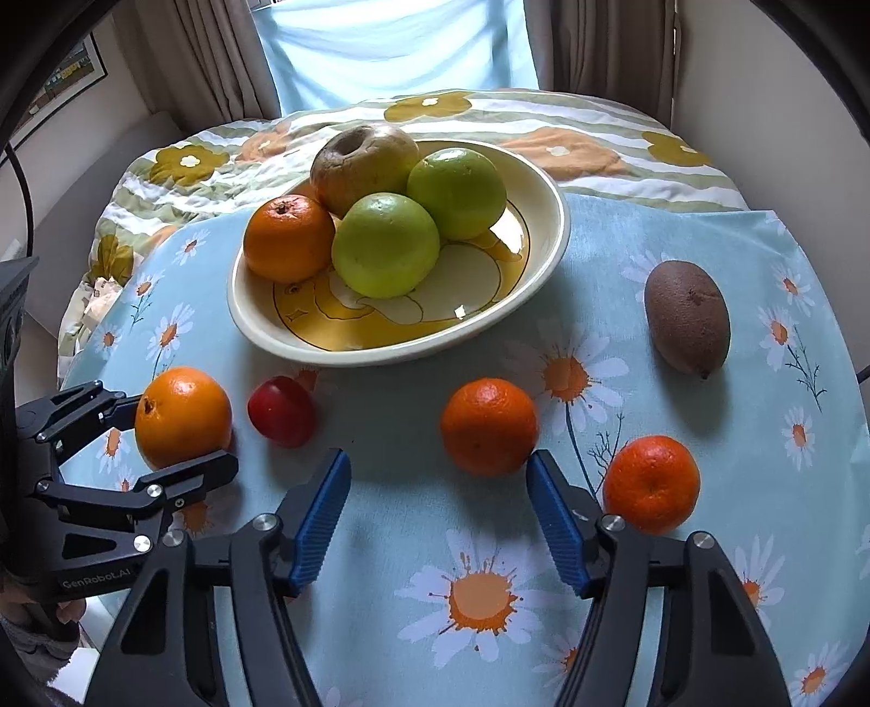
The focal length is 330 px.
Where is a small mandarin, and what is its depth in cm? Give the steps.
Position in the image: (488, 426)
Edges: (464, 469), (514, 384)
Size in pixels = sqrt((514 - 464)^2 + (469 - 384)^2) = 99 px
Actual size: about 3.5 cm
Depth = focal length * actual size / size in pixels = 330 * 3.5 / 99 = 11.7 cm
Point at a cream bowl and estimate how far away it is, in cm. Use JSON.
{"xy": [539, 267], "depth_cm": 13.6}
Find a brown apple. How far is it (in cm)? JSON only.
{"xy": [363, 163], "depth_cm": 15.5}
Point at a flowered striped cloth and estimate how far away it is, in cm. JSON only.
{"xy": [544, 125], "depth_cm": 62.5}
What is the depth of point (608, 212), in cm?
19.7
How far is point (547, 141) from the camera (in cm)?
57.8
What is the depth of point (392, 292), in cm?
15.5
